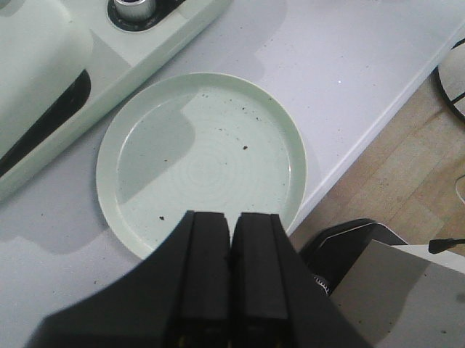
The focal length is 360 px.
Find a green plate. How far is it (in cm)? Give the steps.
Location: (202, 141)
Opposite edges: (97, 180), (300, 138)
Apparent size = sqrt((300 - 97)**2 + (180 - 138)**2) = 207 px
Real size ~ 18.4 cm
Depth = focal length * real size / apparent size = 360 * 18.4 / 207 = 32.0 cm
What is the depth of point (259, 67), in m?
0.365
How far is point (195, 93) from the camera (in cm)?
34.9
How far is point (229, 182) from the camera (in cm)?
32.5
